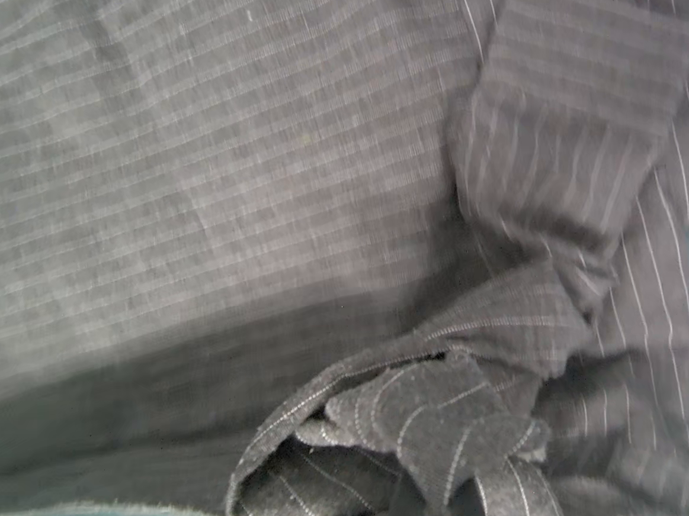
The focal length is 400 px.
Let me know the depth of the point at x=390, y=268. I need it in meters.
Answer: Roughly 0.21 meters.
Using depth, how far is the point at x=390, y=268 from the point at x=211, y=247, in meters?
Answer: Looks like 0.10 meters.
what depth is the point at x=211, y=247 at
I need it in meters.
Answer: It's about 0.24 meters away.
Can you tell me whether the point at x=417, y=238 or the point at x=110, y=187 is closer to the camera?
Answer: The point at x=417, y=238 is closest.
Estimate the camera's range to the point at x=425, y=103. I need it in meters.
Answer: It's 0.19 meters away.
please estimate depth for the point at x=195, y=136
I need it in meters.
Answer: I'd estimate 0.23 meters.
